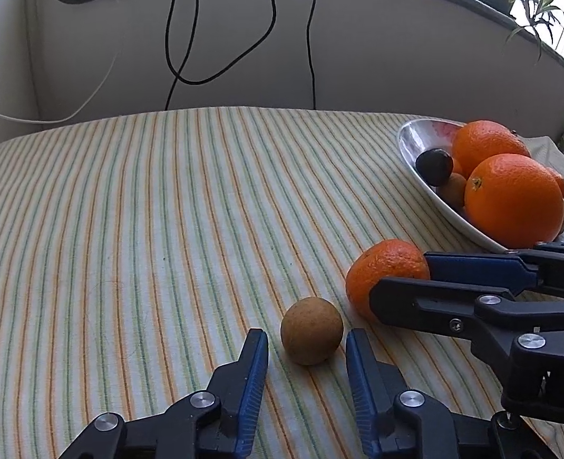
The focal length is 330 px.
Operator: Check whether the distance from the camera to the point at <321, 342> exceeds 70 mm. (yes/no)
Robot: yes
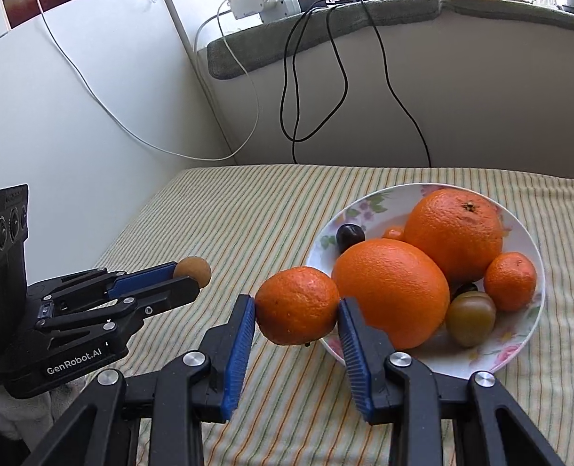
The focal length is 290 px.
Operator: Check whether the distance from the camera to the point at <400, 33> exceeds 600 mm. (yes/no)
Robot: no
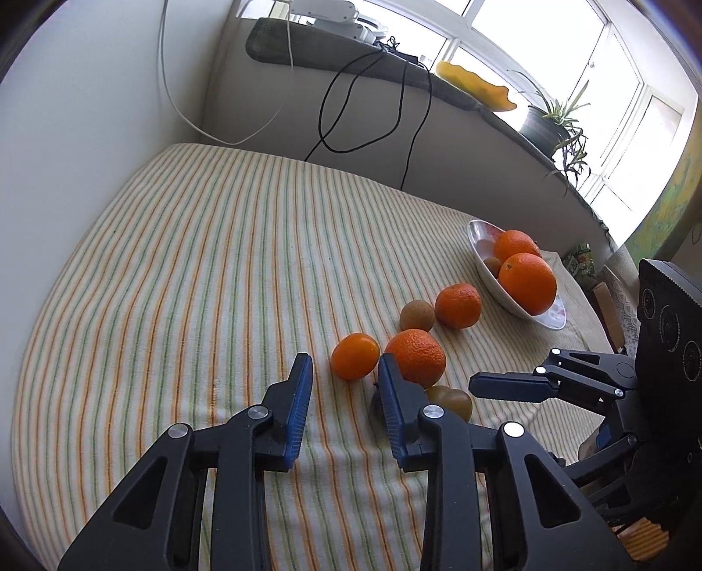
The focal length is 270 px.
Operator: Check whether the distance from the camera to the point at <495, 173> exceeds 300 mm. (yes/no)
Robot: yes
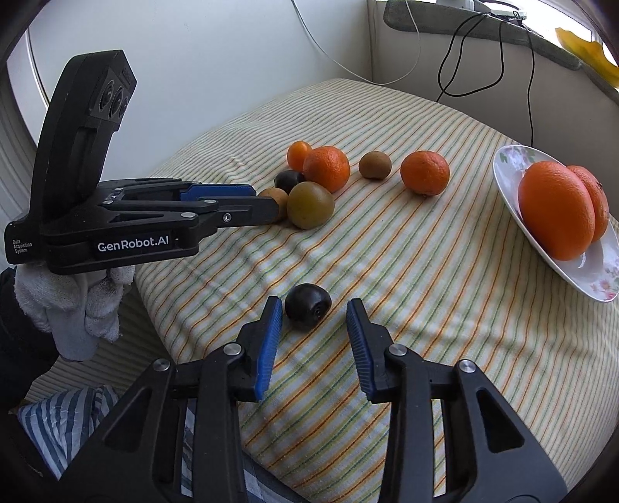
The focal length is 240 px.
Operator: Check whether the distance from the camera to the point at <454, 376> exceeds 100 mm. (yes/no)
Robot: no
